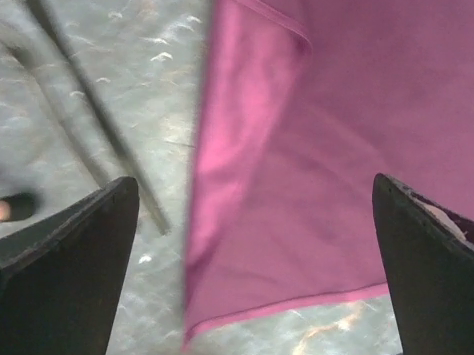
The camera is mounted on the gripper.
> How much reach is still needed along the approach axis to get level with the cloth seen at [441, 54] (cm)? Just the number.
15.0
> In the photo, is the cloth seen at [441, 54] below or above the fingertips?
above
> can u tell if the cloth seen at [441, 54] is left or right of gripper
right
